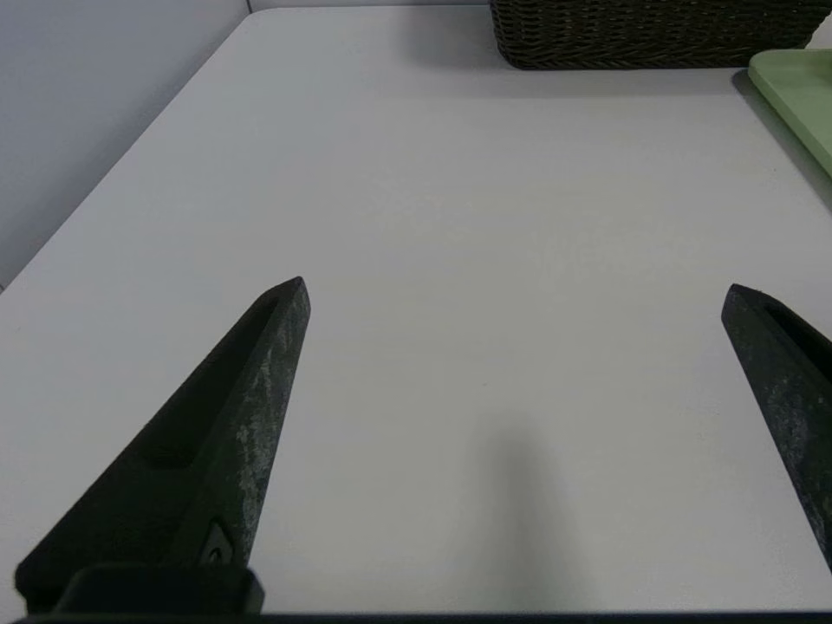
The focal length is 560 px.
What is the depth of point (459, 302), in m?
0.249
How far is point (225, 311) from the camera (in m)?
0.248
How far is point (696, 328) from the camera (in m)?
0.236
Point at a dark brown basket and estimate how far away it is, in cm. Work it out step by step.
Position in the image: (554, 33)
Opposite edges: (496, 34), (811, 34)
Size in pixels = 811 − 496 = 315 px
Actual size ≈ 23.3 cm
Distance = focal length × actual size / size in pixels = 560 × 23.3 / 315 = 41.4 cm
